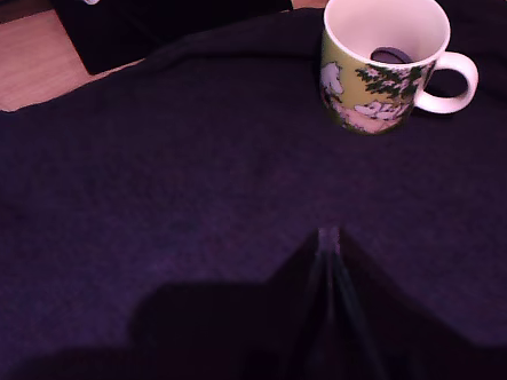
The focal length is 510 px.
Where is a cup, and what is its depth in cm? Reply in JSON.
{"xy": [383, 17], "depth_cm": 37.0}
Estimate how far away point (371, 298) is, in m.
0.091
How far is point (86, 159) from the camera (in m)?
0.333
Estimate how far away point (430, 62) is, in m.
0.318
